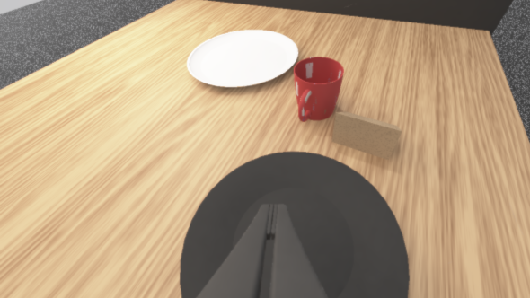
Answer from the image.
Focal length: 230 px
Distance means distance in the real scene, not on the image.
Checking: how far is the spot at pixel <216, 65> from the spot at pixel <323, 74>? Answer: about 0.266 m
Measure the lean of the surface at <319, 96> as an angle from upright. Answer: about 4 degrees
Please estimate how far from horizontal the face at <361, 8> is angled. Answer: about 90 degrees
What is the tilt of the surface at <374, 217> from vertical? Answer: about 73 degrees
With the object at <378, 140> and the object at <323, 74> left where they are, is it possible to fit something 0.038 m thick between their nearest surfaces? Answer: no
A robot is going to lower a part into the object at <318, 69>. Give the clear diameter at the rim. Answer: about 0.077 m
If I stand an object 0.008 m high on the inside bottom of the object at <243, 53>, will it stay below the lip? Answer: yes
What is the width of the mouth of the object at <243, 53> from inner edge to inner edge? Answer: about 0.248 m
